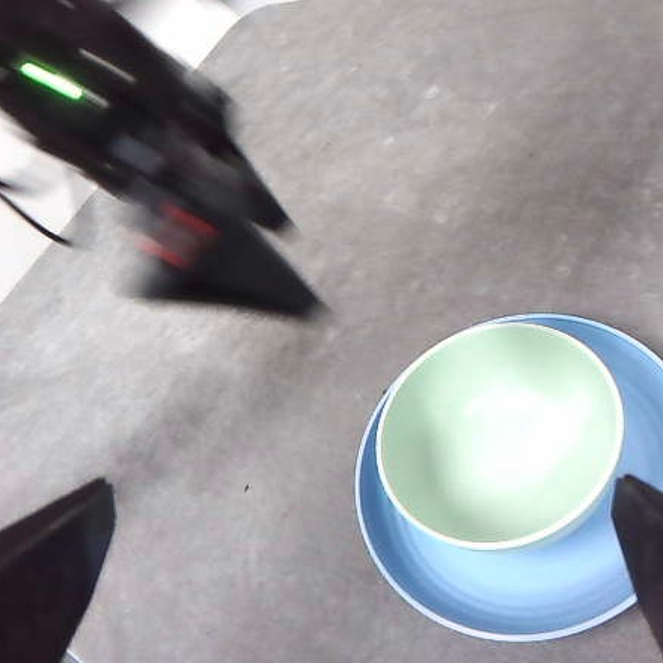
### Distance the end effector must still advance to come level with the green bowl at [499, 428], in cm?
Around 27.2 cm forward.

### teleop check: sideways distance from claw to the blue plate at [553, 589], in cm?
Approximately 10.0 cm right.

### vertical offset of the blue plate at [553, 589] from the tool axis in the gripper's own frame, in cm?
Go 18.3 cm down.

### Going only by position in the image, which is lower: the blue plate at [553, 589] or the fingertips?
The blue plate at [553, 589] is lower in the image.

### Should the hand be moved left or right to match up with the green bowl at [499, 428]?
Going by the photo, right.

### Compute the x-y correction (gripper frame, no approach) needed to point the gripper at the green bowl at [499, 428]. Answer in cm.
It's 8.5 cm right and 13.7 cm down.

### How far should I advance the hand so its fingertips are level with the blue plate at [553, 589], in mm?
Still 182 mm.

